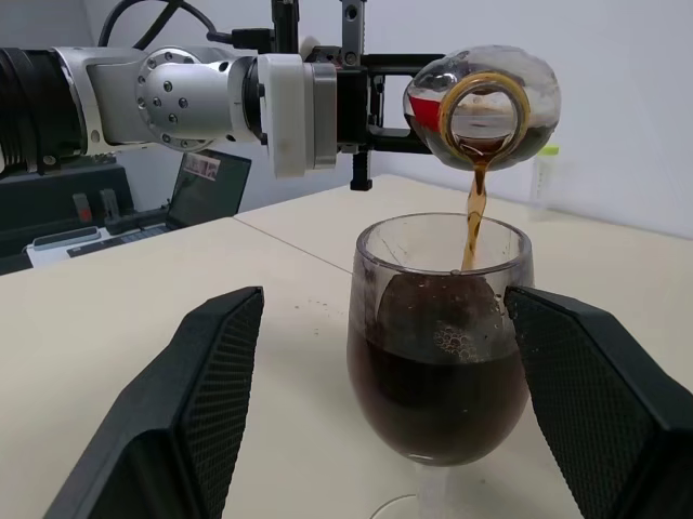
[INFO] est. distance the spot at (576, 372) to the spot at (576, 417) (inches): 0.3
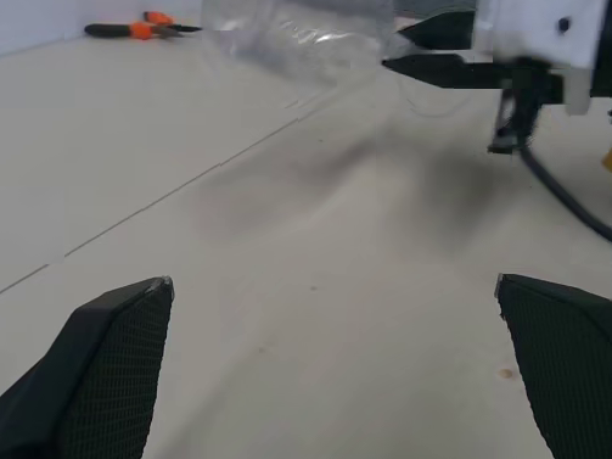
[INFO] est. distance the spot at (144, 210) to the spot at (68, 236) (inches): 1.9
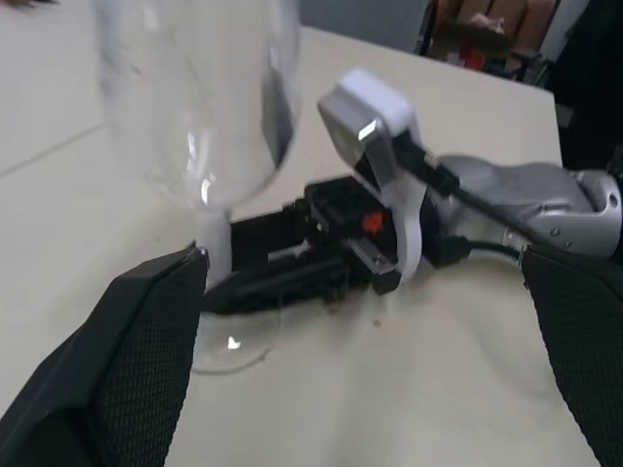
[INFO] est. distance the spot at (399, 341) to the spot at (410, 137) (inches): 5.1
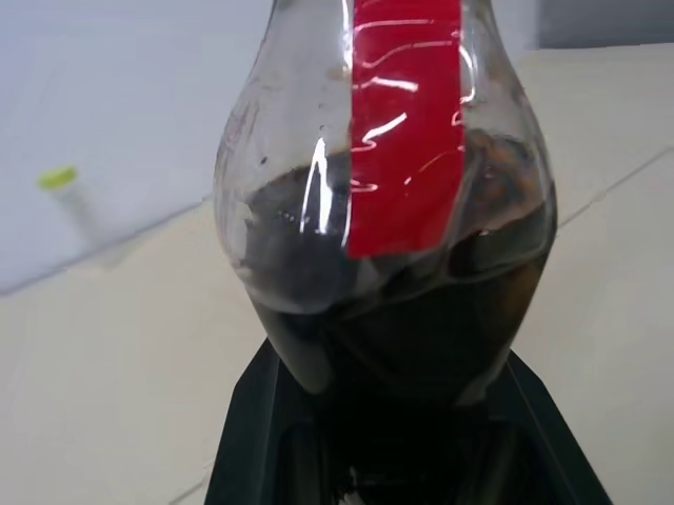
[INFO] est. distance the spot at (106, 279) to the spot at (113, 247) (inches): 2.7
